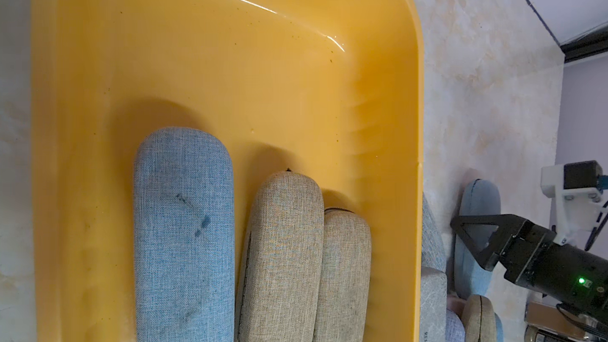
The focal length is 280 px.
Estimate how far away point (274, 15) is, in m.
0.230
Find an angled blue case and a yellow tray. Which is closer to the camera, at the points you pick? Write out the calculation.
Angled blue case: pixel (183, 169), depth ≈ 16.4 cm
Yellow tray: pixel (271, 56), depth ≈ 23.1 cm
Depths: 16.4 < 23.1
Closer to the camera: angled blue case
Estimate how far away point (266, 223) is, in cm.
19.4
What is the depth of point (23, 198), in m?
0.157
